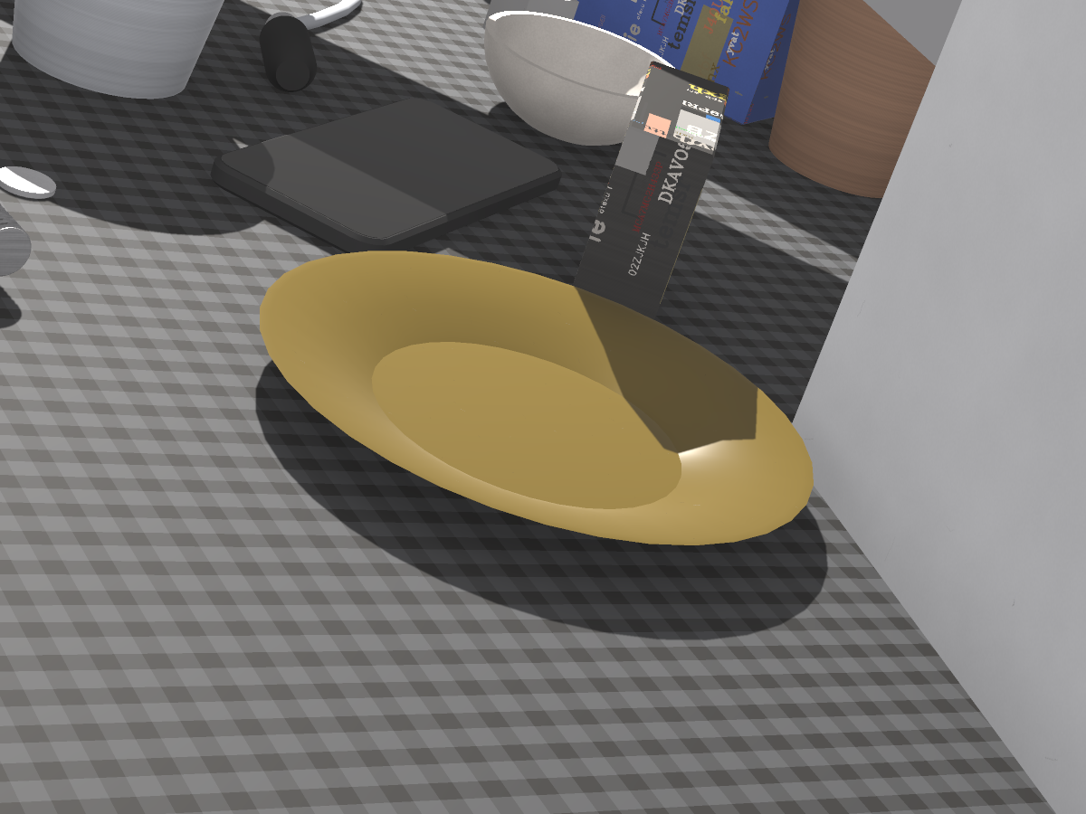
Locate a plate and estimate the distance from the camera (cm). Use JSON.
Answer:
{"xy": [536, 398], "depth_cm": 75.8}

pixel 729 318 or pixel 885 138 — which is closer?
pixel 729 318

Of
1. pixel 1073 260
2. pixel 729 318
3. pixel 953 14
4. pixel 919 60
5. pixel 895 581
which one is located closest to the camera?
pixel 1073 260

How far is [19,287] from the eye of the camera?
725 millimetres

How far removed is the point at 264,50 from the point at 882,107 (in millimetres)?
252

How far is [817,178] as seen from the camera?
1.039 metres

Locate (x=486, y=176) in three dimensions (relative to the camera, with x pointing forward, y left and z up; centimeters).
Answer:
(90.0, 2.0, 8.2)

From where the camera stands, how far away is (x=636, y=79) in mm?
1021

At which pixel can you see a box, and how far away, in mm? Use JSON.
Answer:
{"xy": [653, 189], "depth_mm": 798}

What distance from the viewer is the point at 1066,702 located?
0.646 meters

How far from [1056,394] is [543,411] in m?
0.159

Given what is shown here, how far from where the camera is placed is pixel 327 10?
1019 millimetres

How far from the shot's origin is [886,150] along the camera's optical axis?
1031 millimetres

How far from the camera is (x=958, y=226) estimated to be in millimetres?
720

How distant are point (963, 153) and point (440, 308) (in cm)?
16.7

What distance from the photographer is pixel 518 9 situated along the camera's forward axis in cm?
106.4

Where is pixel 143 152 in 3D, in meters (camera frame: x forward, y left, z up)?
(0.843, 0.132, 0.084)

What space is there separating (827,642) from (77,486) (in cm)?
20.5

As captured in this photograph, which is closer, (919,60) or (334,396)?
(334,396)
